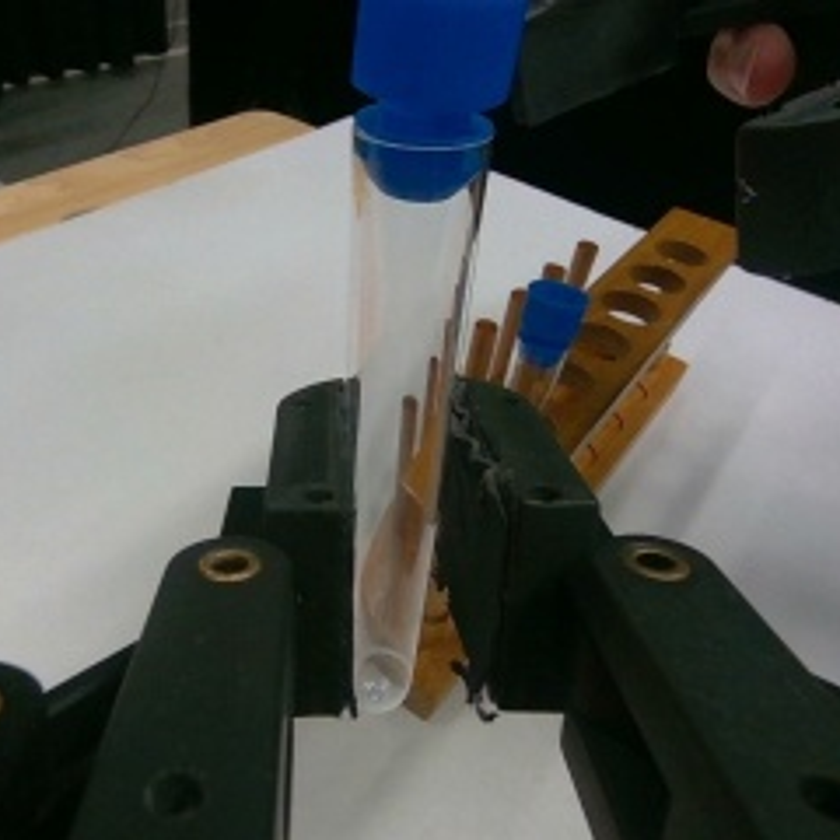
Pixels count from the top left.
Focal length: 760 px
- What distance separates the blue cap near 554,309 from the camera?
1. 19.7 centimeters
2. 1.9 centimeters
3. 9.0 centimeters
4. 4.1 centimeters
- 1
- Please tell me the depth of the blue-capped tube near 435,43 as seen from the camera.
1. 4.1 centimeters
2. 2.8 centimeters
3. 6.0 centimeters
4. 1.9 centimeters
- 3
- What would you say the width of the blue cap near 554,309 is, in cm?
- 1.4 centimeters.
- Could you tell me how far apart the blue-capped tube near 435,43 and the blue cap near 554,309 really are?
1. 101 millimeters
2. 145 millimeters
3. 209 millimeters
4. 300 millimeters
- 2
